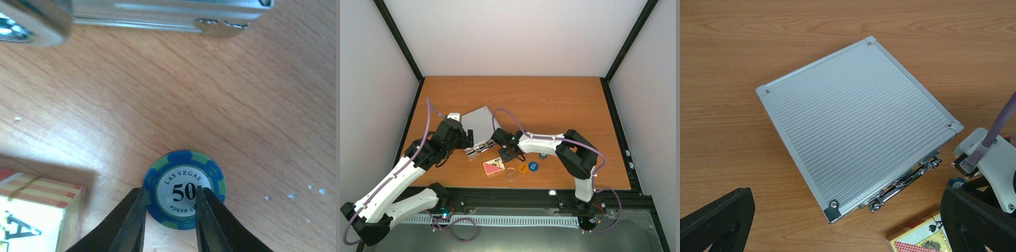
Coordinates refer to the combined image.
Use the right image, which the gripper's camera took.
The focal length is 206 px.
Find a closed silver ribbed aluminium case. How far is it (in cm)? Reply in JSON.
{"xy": [856, 123], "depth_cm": 25.9}
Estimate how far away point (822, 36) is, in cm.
40.5
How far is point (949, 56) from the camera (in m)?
0.414
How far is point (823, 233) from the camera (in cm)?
28.3
